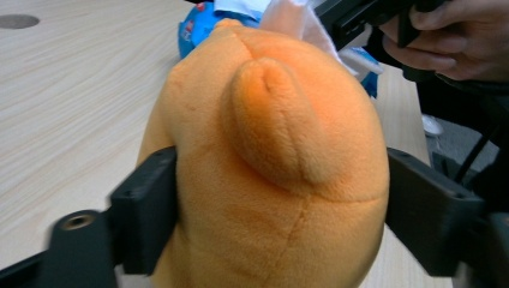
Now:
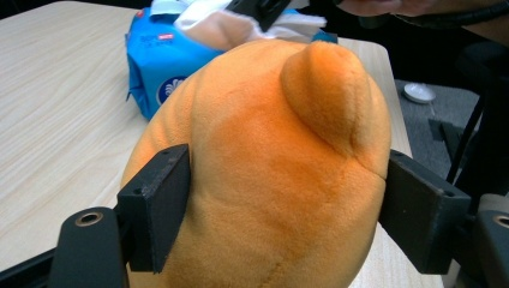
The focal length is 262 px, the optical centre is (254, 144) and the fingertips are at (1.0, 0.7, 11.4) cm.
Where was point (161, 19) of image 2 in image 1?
[222, 15]
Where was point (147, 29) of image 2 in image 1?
[209, 22]
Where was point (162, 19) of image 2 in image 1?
[223, 15]
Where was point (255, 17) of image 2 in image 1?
[330, 31]
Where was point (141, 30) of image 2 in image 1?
[204, 22]
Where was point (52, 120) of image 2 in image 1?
[103, 90]
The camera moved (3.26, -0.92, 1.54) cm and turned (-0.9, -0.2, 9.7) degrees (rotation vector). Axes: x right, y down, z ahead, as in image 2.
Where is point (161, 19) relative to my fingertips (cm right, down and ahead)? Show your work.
Same point in image 1: (222, 15)
Lens distortion: small
Corrected for the turn = (222, 15) rotated by (0.9, 0.2, -9.7) degrees = (201, 17)
Shift in x = 201 - 161 = 40 px
Pixels from centre = 201 - 254 = -53 px
Depth = (focal length * move right - pixels from centre * move ahead) / shift = (262 * 3.26 - (-53) * 1.54) / 40 = (854.12 - (-81.62)) / 40 = 935.74 / 40 = 23.4 cm
Right of the camera = (x - centre x) * depth / focal length = (161 - 254) * 23.4 / 262 = -8.3 cm
Down from the camera = (y - centre y) * depth / focal length = (19 - 144) * 23.4 / 262 = -11.2 cm
Offset = (right, down, depth) - fingertips = (-8.3, -11.2, 23.4) - (1.0, 0.7, 11.4) = (-9.3, -11.9, 12.0) cm
Between the fingers? no
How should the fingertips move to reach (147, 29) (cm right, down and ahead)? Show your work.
Same point in image 1: (209, 22)
Lens distortion: small
Corrected for the turn = (209, 22) rotated by (0.9, 0.2, -9.7) degrees = (189, 26)
Shift in x = 189 - 147 = 42 px
Pixels from centre = 189 - 254 = -65 px
Depth = (focal length * move right - pixels from centre * move ahead) / shift = (262 * 3.26 - (-65) * 1.54) / 42 = (854.12 - (-100.1)) / 42 = 954.22 / 42 = 22.7 cm
Right of the camera ≈ -9.4 cm
Down from the camera ≈ -10.1 cm
Offset = (right, down, depth) - fingertips = (-9.4, -10.1, 22.7) - (1.0, 0.7, 11.4) = (-10.4, -10.8, 11.3) cm
Between the fingers? no
